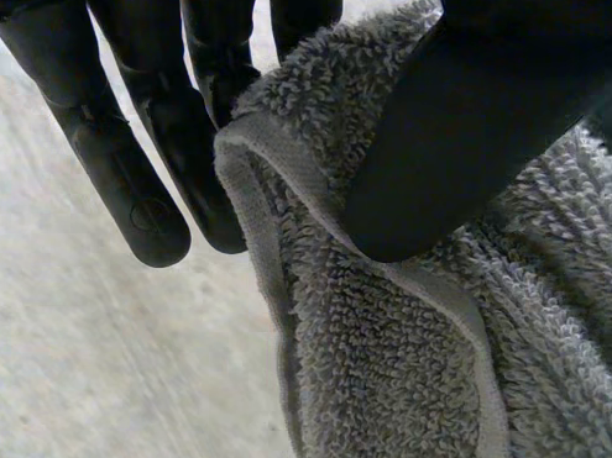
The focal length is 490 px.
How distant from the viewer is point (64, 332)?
534 millimetres

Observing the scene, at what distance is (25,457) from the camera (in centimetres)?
47.9

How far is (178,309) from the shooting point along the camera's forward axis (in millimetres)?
601

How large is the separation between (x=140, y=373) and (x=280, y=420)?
189 mm

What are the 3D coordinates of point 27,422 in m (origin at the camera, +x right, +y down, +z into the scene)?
(-0.295, 0.206, 0.490)

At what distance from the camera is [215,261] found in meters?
0.64

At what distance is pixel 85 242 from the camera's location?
1.892 ft

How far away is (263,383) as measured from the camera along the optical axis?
24.45 inches

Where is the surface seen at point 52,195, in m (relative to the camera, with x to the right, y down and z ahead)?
(-0.306, -0.040, 0.576)

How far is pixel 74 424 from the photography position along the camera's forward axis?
1.671ft

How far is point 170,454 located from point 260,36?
0.64 metres

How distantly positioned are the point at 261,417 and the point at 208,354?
10.6 cm

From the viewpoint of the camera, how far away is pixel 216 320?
0.62m

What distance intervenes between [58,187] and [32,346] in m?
0.19

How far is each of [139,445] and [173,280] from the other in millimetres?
198

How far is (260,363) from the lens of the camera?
627 mm

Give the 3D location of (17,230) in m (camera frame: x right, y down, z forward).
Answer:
(-0.333, 0.001, 0.546)

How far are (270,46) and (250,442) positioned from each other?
60.3cm
